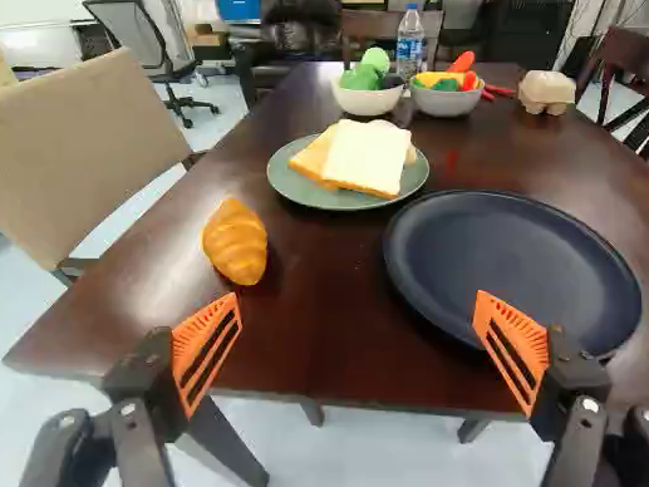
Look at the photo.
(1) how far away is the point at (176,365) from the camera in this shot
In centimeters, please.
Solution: ~12.8 centimeters
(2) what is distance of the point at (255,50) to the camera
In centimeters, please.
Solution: ~245.9 centimeters
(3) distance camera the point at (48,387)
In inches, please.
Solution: ~41.5 inches
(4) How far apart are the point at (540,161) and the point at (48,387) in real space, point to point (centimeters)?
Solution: ~153.1 centimeters
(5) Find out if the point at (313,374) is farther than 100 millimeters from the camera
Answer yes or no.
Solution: yes
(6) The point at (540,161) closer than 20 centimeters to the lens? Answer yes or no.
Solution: no
